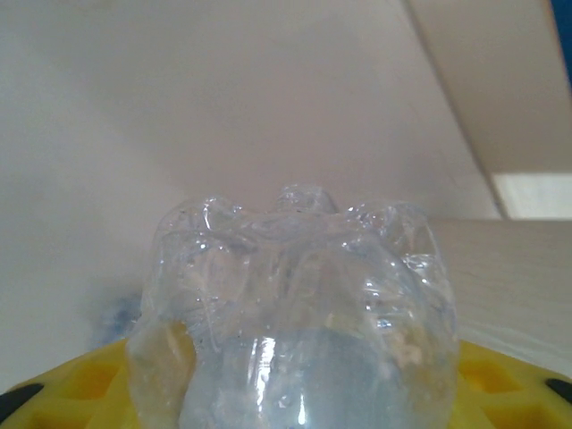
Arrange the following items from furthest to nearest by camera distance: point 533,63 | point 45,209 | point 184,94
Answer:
point 533,63 → point 184,94 → point 45,209

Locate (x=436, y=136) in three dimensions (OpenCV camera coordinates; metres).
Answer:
(0.213, -0.110, 0.497)

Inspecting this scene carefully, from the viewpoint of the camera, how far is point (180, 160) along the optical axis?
0.906ft

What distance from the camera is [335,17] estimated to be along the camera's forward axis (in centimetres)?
36.8

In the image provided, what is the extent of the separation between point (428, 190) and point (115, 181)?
0.400 m

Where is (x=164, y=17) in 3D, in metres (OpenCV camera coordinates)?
(-0.092, -0.148, 0.262)

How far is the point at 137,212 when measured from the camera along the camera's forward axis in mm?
258

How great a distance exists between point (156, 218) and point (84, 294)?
2.81 inches

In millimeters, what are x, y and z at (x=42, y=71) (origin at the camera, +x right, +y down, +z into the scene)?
(-154, -90, 219)

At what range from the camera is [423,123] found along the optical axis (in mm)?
474

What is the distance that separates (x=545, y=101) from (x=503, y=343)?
1.128 ft

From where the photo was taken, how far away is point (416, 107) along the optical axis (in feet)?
1.522

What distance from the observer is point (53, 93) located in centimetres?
22.3

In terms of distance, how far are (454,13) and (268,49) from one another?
0.279 metres

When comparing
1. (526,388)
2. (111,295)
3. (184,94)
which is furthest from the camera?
(184,94)

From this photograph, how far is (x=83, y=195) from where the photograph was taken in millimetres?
237

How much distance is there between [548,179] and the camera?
560mm

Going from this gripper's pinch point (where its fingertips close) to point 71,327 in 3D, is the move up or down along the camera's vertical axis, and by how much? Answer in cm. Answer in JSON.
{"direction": "down", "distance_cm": 4.2}

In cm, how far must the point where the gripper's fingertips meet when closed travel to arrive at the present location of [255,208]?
23.2

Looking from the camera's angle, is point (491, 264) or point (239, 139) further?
point (491, 264)

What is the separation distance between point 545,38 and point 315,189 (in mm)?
333

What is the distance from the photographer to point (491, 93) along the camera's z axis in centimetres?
49.5

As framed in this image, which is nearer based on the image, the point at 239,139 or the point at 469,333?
the point at 239,139

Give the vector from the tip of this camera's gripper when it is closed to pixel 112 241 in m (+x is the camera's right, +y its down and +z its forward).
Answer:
(-0.126, -0.015, 0.156)

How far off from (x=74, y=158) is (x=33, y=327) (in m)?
0.112

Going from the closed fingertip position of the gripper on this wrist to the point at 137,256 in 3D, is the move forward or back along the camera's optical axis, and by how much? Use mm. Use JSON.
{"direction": "forward", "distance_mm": 167}

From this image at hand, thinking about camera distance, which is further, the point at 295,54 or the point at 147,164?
the point at 295,54
